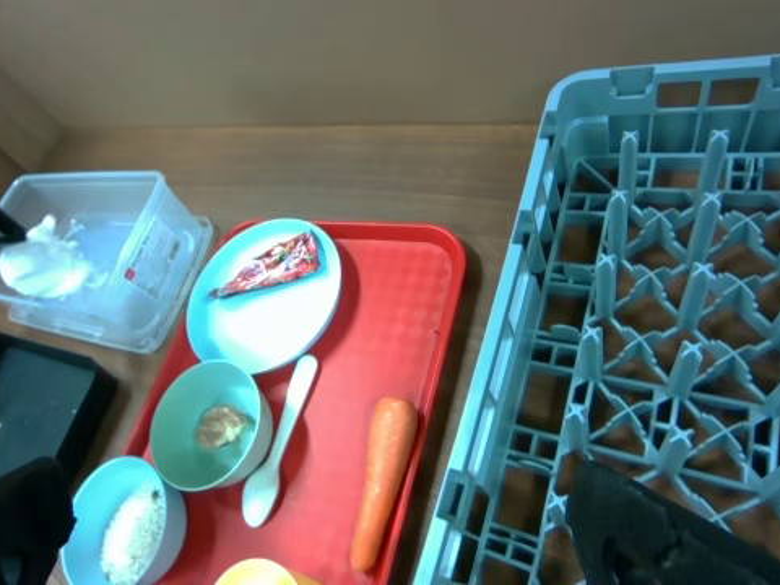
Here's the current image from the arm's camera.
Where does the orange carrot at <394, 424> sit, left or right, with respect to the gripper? right
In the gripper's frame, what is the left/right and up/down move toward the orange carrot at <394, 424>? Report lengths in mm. 57 to the right / 193 down
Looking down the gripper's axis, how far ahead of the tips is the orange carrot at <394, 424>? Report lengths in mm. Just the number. 257
